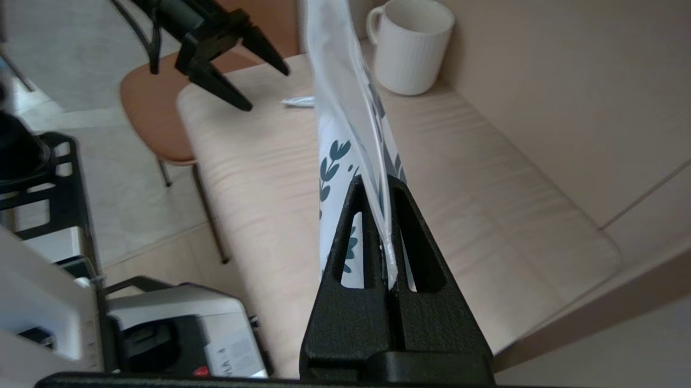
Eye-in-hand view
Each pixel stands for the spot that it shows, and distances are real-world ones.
distance between the point at 512,249 and the point at 130,42: 226.1 centimetres
depth reading for the point at 661,192: 32.1 centimetres
less depth (the point at 665,185 vs the point at 130,42): the point at 665,185
camera-to-point at 190,204 distance: 129.7 centimetres
the point at 604,20 z-depth: 31.2 centimetres
the point at 512,249 camera range: 36.2 centimetres
